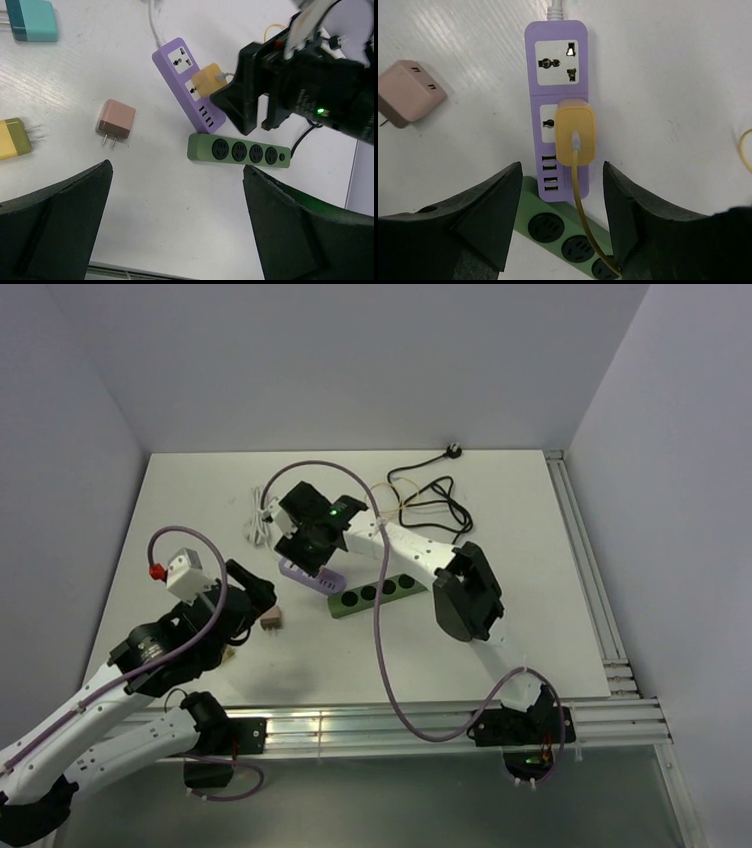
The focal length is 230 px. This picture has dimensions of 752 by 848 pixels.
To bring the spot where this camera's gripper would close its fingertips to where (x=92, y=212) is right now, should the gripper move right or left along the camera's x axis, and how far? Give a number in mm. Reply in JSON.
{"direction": "left", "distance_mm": 43}

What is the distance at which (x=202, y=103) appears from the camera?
37.3cm

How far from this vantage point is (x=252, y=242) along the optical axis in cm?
47.4

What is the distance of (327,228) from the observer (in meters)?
0.061

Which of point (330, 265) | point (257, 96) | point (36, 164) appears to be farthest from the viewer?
point (36, 164)

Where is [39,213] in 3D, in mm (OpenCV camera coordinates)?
(-49, 24, 77)

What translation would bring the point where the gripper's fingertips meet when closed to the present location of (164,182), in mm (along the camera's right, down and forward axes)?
(-28, 49, 220)

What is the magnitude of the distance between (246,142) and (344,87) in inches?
9.93

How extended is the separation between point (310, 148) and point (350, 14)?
35.5cm

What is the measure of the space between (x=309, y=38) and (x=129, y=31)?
0.823ft

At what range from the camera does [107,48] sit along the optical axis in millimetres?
324

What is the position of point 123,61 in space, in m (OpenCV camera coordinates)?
(-0.092, -0.117, 0.336)

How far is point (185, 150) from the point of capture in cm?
39.1

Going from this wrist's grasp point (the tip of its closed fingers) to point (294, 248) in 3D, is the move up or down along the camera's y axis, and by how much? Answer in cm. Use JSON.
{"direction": "down", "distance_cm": 2.0}

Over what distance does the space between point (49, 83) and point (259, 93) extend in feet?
0.832

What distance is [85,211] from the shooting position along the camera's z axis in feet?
0.362

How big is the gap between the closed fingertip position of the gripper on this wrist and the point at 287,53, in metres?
0.139

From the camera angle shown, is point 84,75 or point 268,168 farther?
point 268,168

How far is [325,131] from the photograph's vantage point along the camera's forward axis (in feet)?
2.068

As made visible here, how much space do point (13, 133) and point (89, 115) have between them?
90 millimetres

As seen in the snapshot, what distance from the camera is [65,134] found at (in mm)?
295

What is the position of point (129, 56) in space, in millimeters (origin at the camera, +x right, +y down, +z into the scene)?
(-85, -127, 341)

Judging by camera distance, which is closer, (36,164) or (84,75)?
(36,164)

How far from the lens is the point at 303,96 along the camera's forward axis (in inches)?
7.96

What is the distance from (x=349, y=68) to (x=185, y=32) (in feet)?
0.921

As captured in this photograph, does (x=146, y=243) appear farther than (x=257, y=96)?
Yes

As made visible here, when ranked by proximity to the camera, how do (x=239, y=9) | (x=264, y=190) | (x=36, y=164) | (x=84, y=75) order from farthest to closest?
(x=239, y=9) → (x=84, y=75) → (x=36, y=164) → (x=264, y=190)
